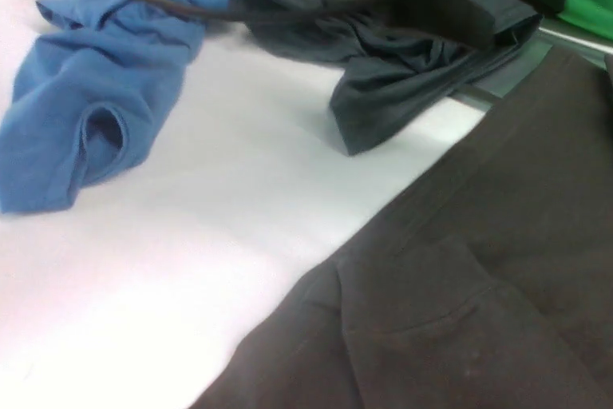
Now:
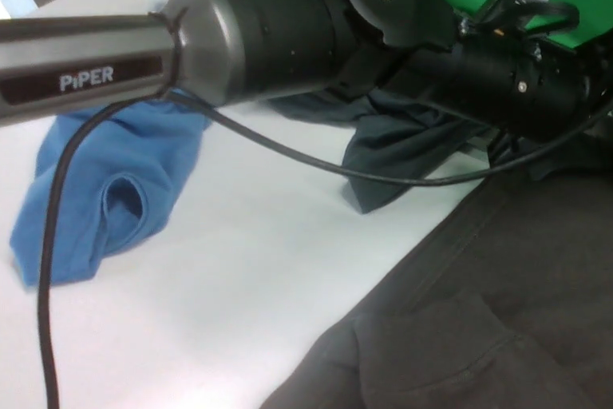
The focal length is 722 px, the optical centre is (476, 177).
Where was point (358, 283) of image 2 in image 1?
[342, 226]
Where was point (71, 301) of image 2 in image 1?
[47, 230]
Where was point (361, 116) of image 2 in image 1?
[351, 57]
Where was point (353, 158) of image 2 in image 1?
[341, 100]
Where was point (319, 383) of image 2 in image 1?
[300, 322]
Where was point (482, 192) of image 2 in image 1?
[472, 140]
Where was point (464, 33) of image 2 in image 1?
moved
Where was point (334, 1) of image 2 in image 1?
moved
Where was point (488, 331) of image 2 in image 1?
[471, 278]
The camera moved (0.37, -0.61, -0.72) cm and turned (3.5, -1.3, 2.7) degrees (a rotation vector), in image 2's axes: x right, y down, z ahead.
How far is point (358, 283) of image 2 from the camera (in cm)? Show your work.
Match in image 1: (342, 226)
Lens distortion: small
With the camera's turn undone = (342, 226) rotated by (-3.5, 1.3, -2.7) degrees = (362, 276)
Disparity in y = 276 - 283 = -7 px, too small to triangulate
Depth ~ 50.3 cm
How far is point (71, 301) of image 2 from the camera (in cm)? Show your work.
Match in image 1: (47, 230)
Lens distortion: small
With the camera's turn undone = (47, 230) rotated by (-3.5, 1.3, -2.7) degrees = (70, 293)
Disparity in y = 293 - 301 = -8 px, too small to triangulate
Depth ~ 52.3 cm
